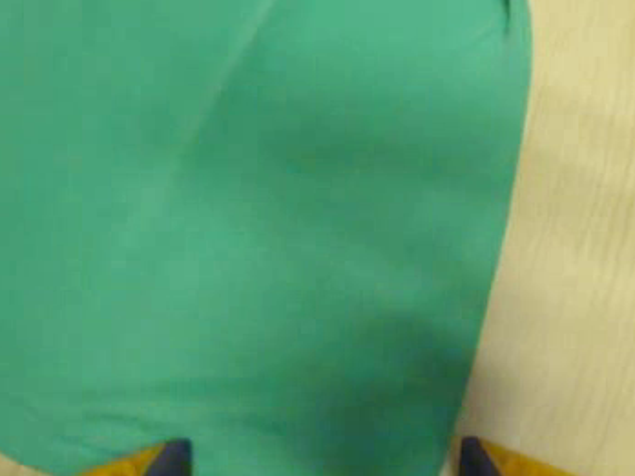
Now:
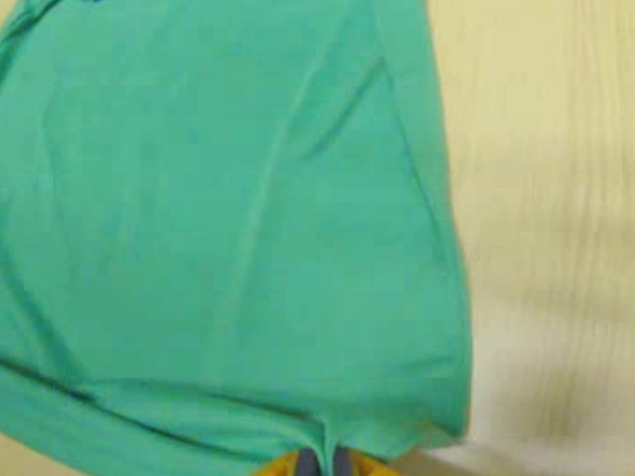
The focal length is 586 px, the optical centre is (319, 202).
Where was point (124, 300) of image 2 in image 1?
[113, 9]
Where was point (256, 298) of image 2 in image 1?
[282, 22]
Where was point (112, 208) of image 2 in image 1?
out of view
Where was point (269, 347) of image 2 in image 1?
[285, 72]
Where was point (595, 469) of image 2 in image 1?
out of view
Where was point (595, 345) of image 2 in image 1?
out of view
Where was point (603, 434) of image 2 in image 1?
out of view
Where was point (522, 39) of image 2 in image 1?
out of view
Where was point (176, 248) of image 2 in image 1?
out of view
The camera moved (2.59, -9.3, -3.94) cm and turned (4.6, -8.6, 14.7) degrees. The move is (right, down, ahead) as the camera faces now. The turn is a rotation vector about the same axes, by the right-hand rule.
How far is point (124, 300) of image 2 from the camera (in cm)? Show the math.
In image 1: (113, 9)
Lens distortion: too large to triangulate
Depth ~ 24.3 cm
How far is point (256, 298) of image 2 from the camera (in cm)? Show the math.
In image 1: (282, 22)
Lens distortion: too large to triangulate
Depth ~ 22.8 cm
